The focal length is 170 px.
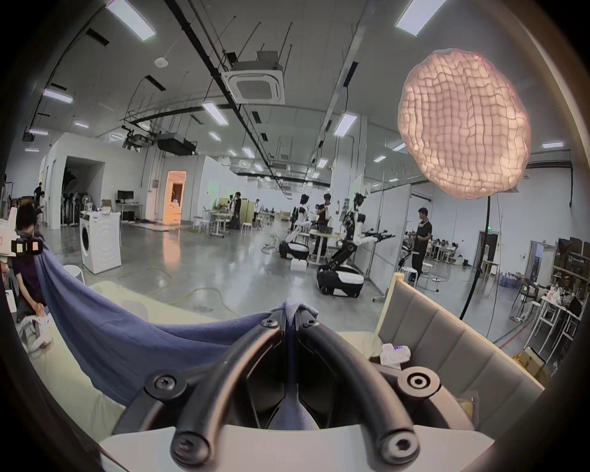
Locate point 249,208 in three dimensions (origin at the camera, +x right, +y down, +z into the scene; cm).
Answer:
(-181.5, -110.9, 663.6)

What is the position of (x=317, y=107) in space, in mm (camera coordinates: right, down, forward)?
(768, -4412, 4874)

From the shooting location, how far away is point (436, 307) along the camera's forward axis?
0.516 meters

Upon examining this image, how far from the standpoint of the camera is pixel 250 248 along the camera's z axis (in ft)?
14.663

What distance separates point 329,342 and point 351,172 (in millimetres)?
6124

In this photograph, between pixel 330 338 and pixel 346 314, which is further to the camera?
pixel 346 314

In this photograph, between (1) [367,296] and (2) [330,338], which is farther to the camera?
(1) [367,296]

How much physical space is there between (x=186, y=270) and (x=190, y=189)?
16.275 feet

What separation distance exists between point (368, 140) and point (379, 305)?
18.817ft

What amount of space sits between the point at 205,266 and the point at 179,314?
2147 mm

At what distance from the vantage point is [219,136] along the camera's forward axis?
6.201m

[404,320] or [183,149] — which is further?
[183,149]

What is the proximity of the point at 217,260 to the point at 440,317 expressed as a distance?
338.6 cm

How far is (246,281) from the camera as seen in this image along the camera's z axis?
8.231 feet

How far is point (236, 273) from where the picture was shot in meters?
2.765

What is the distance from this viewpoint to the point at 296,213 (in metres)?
3.994

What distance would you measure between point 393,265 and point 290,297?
158.1 centimetres

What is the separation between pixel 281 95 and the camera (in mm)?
2513

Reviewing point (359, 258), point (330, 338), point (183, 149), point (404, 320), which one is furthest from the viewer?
point (183, 149)

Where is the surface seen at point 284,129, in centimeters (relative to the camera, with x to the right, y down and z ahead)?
(-44.6, -433.4, 625.2)

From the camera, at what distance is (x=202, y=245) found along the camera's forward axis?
4.050 meters

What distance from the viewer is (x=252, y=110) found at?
5330 millimetres

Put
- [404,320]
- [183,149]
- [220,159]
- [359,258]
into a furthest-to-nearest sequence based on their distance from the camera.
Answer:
[220,159]
[183,149]
[359,258]
[404,320]
